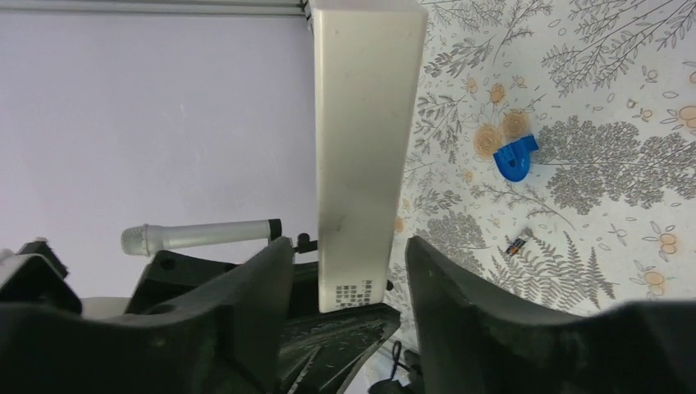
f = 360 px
**Tell me the distance between pixel x=606, y=164 and pixel x=40, y=136. Report lengths in m. Just the number.**
0.811

**How far is pixel x=580, y=268 from pixel x=500, y=121 (m)? Just the number.**
0.170

**the camera and pixel x=615, y=286 less than 0.2 meters apart?**
No

